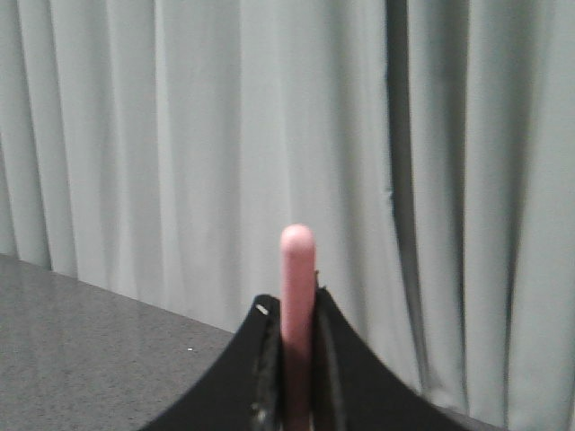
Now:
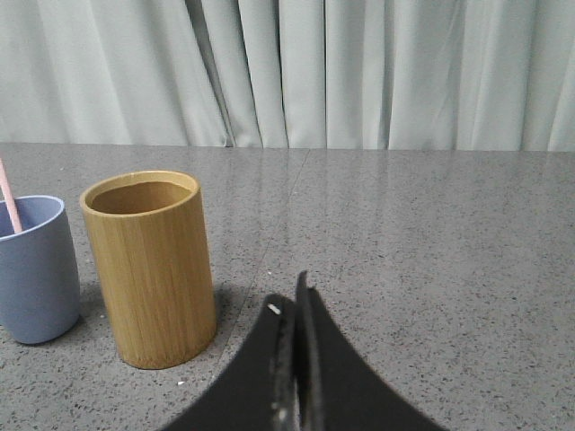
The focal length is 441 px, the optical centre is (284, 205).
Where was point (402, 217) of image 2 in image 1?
out of view
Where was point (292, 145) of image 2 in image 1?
[512, 428]
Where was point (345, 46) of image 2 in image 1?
out of view
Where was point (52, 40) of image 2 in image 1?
[247, 238]
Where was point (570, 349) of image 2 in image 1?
out of view
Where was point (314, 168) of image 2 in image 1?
out of view
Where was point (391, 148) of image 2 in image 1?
out of view
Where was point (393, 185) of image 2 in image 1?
out of view
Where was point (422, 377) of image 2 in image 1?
out of view
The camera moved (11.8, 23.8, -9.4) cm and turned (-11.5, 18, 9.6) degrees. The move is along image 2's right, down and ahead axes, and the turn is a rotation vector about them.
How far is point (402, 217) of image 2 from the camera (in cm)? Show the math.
Match in image 1: out of view, so can't triangulate
Depth ≈ 54.3 cm
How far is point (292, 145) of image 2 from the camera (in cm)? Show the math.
Match in image 1: (512, 428)
Lens distortion: small
Corrected for the turn = (512, 428) rotated by (11.5, -18, -9.6) degrees = (369, 286)
Disparity in y = 286 − 145 = 141 px
Pixels from centre = 286 − 205 = 81 px
Depth = (focal length × move down − pixels from centre × move ahead) / disparity = (441 × 23.8 − 81 × (-9.4)) / 141 = (10495.8 − (-761.4)) / 141 = 11257.2 / 141 = 79.8 cm
